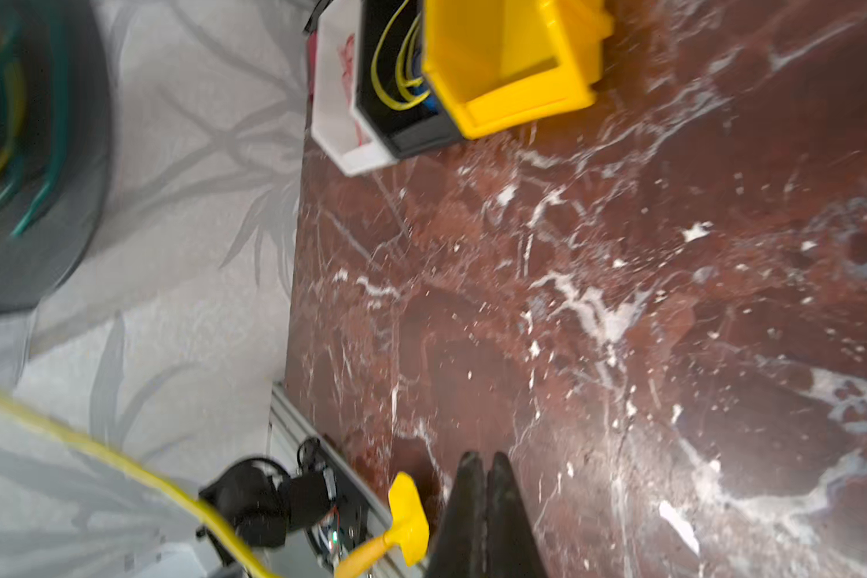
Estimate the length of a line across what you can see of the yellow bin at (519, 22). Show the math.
Real span ≈ 13.9 cm
Opposite edges: (425, 14), (611, 19)
Span in pixels = sqrt((611 - 425)^2 + (19 - 14)^2) = 186 px
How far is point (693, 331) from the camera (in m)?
0.23
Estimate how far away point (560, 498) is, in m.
0.28
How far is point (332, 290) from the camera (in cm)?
60.3
